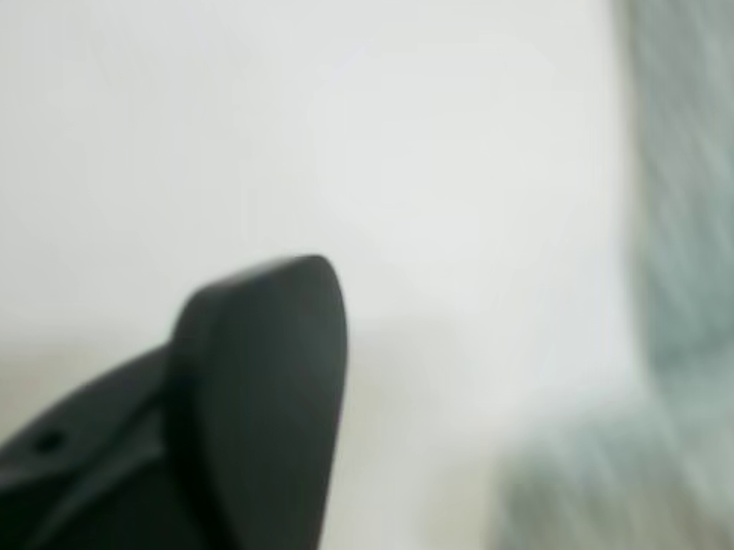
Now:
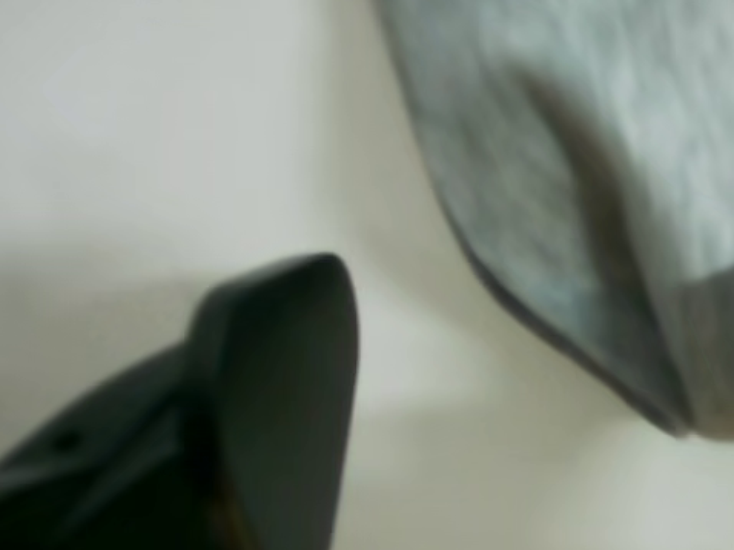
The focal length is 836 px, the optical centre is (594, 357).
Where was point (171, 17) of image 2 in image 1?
[480, 152]
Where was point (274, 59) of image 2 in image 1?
[561, 198]
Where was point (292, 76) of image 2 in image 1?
[573, 213]
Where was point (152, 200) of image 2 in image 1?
[409, 283]
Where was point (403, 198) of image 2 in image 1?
[642, 320]
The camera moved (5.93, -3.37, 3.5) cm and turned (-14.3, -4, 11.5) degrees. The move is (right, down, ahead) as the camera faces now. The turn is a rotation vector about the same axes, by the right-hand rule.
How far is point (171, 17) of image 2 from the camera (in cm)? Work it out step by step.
Same point in image 1: (480, 152)
Lens distortion: small
Without the rotation = (480, 152) rotated by (14.3, 4, -11.5) degrees = (467, -60)
Disparity in x = 467 - 171 = 296 px
Pixels from centre = 467 - 594 = -127 px
Depth = (focal length * move right - pixels from centre * move ahead) / disparity = (836 * 5.93 - (-127) * 3.5) / 296 = (4957.48 - (-444.5)) / 296 = 5401.98 / 296 = 18.2 cm
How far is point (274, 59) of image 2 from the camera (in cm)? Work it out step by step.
Same point in image 1: (561, 198)
Lens distortion: small
Without the rotation = (561, 198) rotated by (14.3, 4, -11.5) degrees = (563, -27)
Disparity in x = 563 - 274 = 289 px
Pixels from centre = 563 - 594 = -31 px
Depth = (focal length * move right - pixels from centre * move ahead) / disparity = (836 * 5.93 - (-31) * 3.5) / 289 = (4957.48 - (-108.5)) / 289 = 5065.98 / 289 = 17.5 cm
